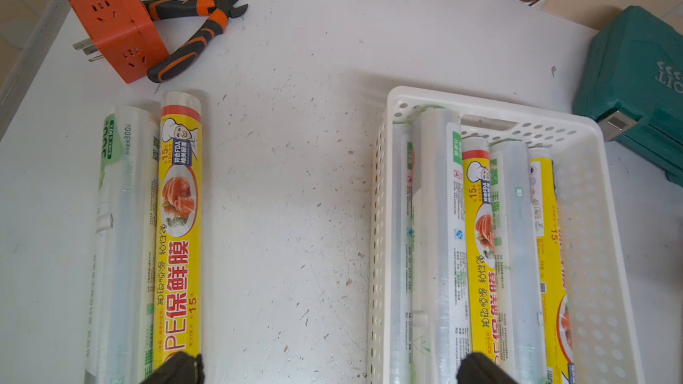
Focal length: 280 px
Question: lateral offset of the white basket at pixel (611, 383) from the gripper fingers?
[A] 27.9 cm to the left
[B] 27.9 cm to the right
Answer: B

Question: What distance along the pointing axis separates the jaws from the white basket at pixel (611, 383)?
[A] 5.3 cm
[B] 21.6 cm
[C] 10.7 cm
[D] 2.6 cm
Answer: C

